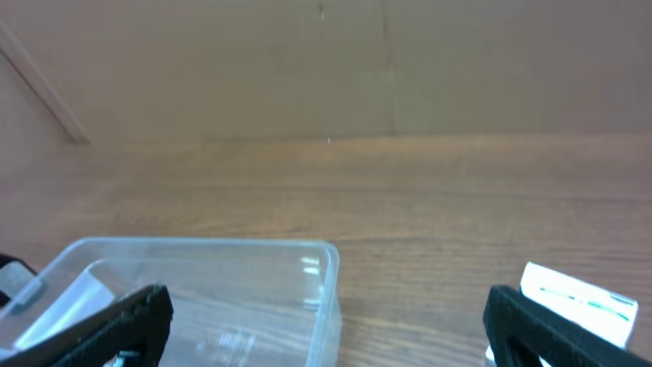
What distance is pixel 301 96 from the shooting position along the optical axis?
638mm

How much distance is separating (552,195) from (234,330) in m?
0.433

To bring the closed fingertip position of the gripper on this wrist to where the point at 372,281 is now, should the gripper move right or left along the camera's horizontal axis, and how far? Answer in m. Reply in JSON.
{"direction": "right", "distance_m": 0.057}

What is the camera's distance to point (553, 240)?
37.8 cm

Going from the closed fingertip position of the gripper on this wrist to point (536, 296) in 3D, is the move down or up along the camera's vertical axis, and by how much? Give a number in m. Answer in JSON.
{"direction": "down", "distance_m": 0.066}

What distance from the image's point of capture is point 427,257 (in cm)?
39.3

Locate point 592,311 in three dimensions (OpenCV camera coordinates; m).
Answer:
(0.219, 0.105, 0.266)

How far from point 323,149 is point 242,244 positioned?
0.348 m

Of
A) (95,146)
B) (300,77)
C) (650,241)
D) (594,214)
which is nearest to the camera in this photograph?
(650,241)

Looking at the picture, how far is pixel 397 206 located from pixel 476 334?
201 millimetres

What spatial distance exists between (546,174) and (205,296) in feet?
1.616

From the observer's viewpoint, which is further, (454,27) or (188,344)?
(454,27)

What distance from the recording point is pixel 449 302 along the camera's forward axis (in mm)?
342

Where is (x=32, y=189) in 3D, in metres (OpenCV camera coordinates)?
(-0.663, 0.016, 0.745)

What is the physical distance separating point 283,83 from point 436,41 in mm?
280

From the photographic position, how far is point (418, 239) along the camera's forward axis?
16.46 inches

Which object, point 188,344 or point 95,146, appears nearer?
point 188,344

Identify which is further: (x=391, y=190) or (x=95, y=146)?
(x=95, y=146)

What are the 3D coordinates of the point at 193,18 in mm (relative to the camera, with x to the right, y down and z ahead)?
(-236, -296, 596)

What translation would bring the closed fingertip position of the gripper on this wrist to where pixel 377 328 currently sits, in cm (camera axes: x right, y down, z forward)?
(5.5, 11.4, 23.9)

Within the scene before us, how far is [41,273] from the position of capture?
1.129 feet

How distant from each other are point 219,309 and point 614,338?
371mm

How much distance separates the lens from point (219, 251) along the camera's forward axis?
34.3 centimetres

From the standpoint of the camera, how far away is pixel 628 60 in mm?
461

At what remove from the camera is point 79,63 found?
734 millimetres

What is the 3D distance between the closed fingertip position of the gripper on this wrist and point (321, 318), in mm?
167

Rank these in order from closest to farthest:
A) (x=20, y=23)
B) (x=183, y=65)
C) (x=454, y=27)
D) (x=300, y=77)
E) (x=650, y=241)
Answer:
(x=650, y=241) < (x=454, y=27) < (x=300, y=77) < (x=183, y=65) < (x=20, y=23)
